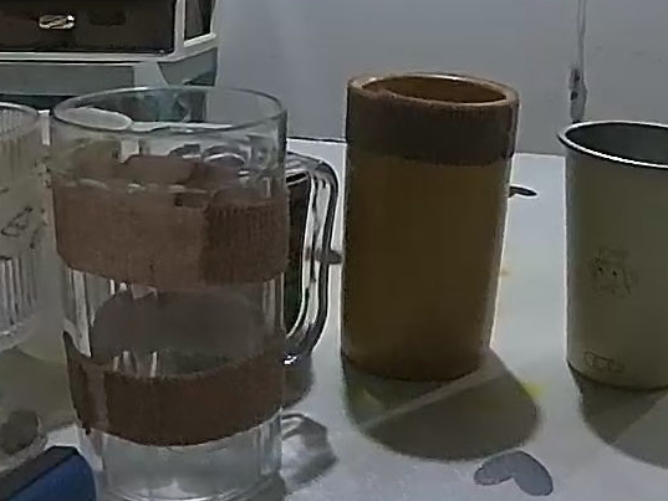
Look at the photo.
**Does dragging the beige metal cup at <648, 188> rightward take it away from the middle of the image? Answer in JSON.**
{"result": "yes"}

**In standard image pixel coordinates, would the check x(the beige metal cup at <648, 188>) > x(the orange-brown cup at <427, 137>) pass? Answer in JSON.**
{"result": "yes"}

